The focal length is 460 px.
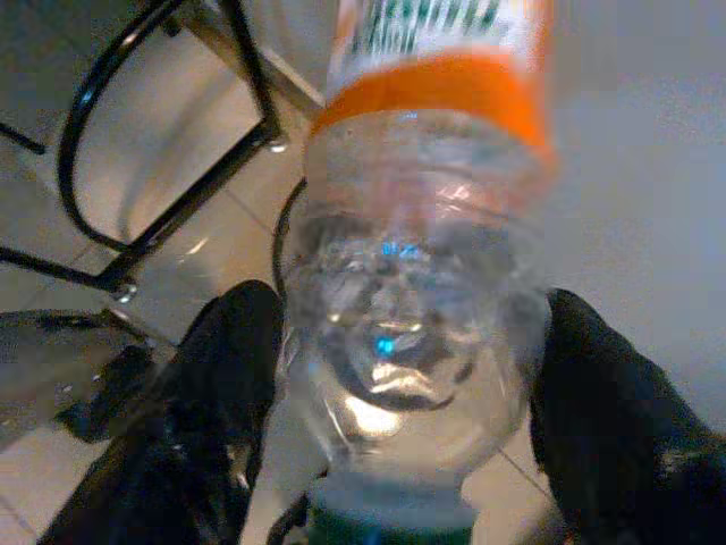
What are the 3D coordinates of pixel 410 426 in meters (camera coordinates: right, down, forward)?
(0.008, 0.027, 0.079)

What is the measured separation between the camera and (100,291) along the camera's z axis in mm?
702

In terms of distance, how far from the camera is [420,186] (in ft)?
0.27

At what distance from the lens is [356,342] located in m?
0.08

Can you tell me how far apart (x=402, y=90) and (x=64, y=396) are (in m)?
0.39

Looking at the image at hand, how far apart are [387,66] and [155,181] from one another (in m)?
0.67

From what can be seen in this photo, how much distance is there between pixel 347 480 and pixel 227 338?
0.114ft

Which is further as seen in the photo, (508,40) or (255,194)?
(255,194)

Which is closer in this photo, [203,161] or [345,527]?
[345,527]

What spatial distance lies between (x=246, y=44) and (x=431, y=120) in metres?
0.50

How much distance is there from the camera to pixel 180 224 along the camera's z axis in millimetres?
701

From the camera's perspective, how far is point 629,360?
6.9 cm

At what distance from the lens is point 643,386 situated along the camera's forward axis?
6.4 cm

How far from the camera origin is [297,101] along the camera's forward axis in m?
0.65

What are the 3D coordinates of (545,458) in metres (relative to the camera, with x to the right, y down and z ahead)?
(0.032, 0.034, 0.081)

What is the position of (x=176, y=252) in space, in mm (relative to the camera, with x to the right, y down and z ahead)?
(-286, -25, 701)

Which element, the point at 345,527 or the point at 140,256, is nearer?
the point at 345,527

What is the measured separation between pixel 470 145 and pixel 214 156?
654mm

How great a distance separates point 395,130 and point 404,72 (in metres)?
0.01

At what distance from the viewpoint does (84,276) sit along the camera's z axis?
612 mm

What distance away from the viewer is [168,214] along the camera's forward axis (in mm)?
672
